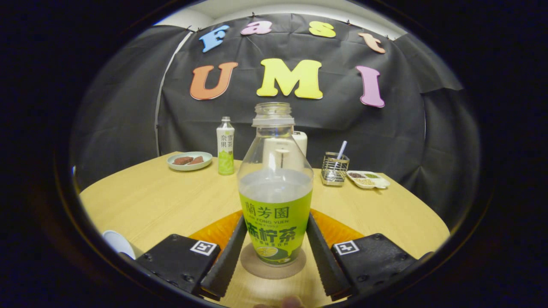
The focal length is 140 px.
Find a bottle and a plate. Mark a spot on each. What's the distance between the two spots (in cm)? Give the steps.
Bottle: pixel (275, 172), depth ≈ 9.8 cm
Plate: pixel (177, 167), depth ≈ 41.2 cm
Offset across the image ≈ 37.1 cm
Depth offset = 41.2 - 9.8 = 31.4 cm
Distance = √(offset across the image² + depth offset²) = √(37.1² + 31.4²) = 48.6 cm
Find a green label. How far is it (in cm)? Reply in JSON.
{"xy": [276, 220], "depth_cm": 9.5}
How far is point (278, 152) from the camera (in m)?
0.102
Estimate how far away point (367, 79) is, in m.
0.516
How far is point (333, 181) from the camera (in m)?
0.394
